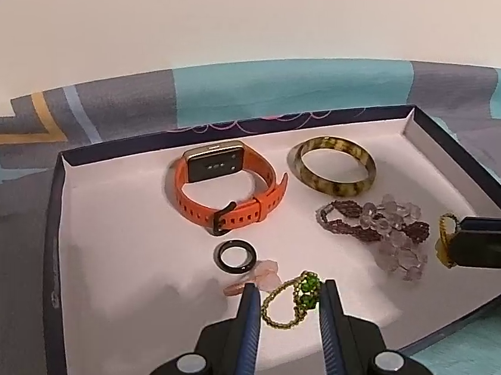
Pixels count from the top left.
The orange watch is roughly seven centimetres across.
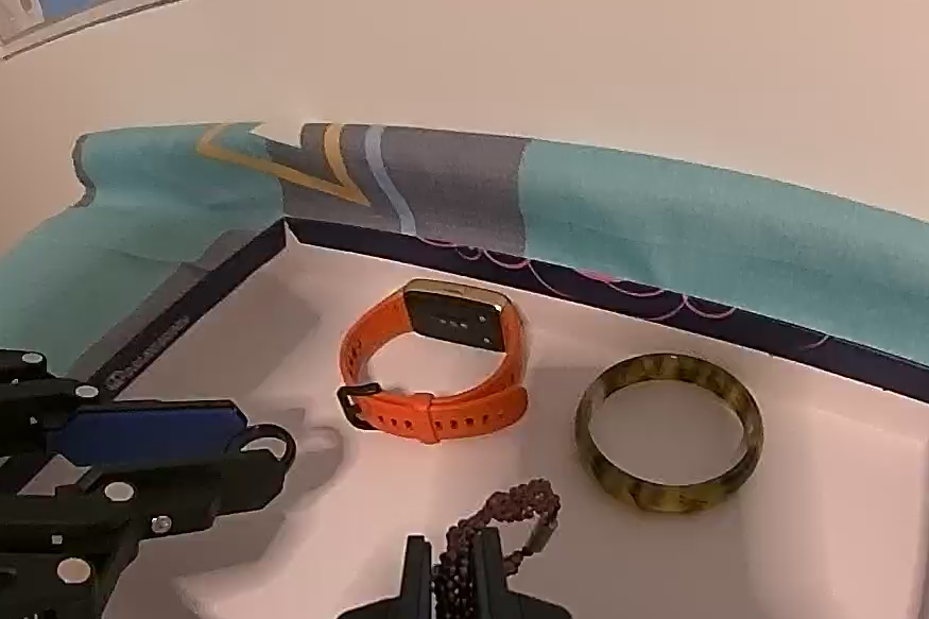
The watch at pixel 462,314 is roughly seven centimetres across.
